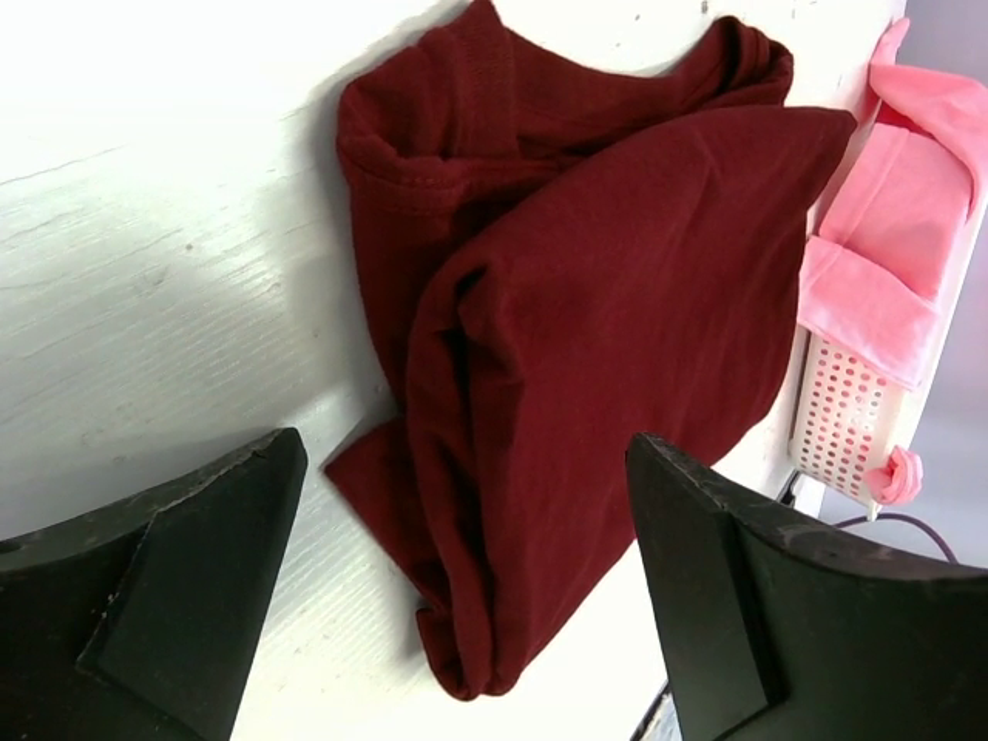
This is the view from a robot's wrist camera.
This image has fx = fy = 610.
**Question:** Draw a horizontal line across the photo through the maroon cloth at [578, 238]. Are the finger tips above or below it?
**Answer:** Below

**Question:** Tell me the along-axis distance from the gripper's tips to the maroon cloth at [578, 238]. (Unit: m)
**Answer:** About 0.046 m

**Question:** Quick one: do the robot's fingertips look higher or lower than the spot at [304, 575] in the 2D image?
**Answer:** Higher

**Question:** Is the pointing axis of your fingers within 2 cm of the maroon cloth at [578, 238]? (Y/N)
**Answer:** N

